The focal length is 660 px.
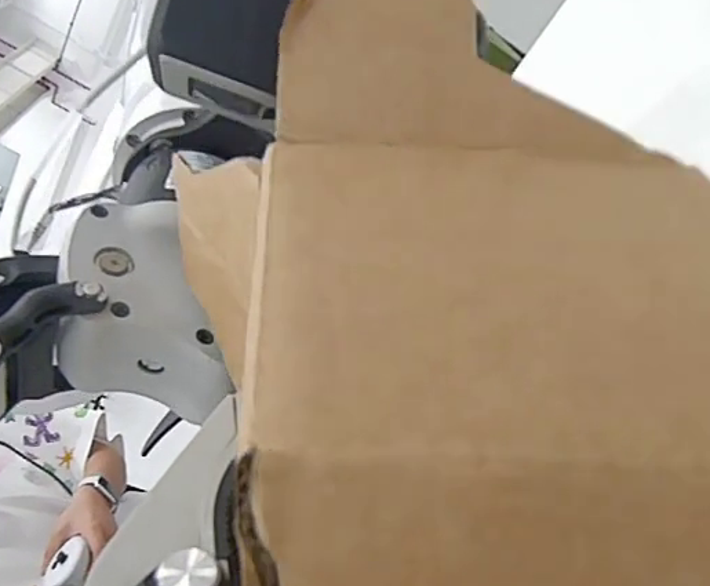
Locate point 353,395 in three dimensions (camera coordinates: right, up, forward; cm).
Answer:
(0.0, -1.0, 6.5)

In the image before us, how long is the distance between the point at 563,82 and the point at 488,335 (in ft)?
1.448

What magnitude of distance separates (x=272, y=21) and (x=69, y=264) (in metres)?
0.098

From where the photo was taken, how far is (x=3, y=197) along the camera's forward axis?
564.2 cm

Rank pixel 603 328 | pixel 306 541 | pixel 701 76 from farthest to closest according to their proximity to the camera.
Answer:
pixel 701 76 > pixel 603 328 > pixel 306 541

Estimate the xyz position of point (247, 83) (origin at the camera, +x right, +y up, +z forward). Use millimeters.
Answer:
(-21, 40, 128)

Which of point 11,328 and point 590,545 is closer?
point 590,545

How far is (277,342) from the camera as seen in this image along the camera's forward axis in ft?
0.236

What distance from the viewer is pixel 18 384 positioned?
18.0 cm

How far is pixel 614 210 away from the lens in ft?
0.347

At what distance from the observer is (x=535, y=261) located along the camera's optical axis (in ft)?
0.300

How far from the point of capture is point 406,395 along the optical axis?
0.066 m

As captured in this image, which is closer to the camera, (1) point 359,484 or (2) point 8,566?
(1) point 359,484

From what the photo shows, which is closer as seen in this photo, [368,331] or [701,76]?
[368,331]

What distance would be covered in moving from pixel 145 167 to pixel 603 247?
17.2cm

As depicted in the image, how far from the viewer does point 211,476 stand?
9.7cm

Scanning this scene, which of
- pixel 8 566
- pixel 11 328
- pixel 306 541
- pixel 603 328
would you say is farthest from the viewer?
pixel 8 566

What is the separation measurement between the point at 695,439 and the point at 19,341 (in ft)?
0.538

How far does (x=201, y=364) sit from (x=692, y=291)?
0.136m

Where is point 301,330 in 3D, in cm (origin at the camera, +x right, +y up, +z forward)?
(-0.6, -0.4, 7.4)

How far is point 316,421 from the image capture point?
6.2 centimetres

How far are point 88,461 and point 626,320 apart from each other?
92.9 cm

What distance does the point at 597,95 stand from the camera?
430 mm
